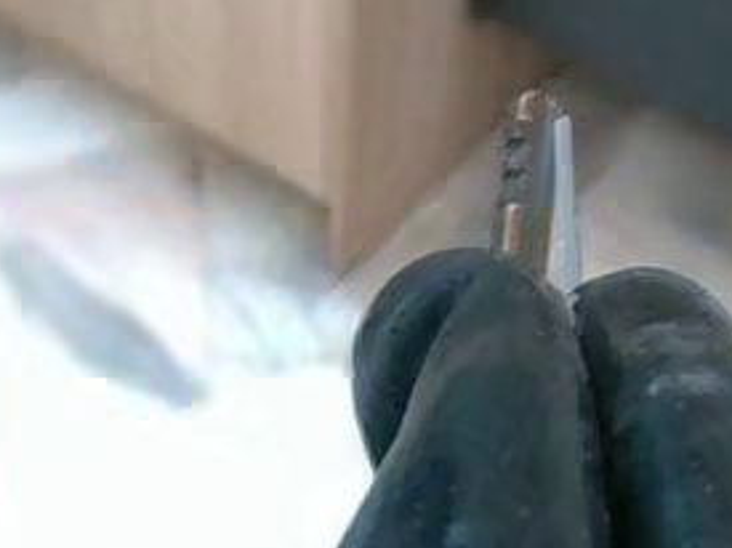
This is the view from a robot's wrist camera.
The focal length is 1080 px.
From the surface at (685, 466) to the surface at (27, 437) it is 0.884 m.
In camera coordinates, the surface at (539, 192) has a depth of 0.110 m.
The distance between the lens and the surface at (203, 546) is 0.836 m.
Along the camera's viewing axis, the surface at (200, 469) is 0.874 m out.
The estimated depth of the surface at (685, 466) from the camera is 0.060 m.
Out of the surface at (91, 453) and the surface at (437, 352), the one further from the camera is the surface at (91, 453).
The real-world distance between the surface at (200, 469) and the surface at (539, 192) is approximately 0.796 m.
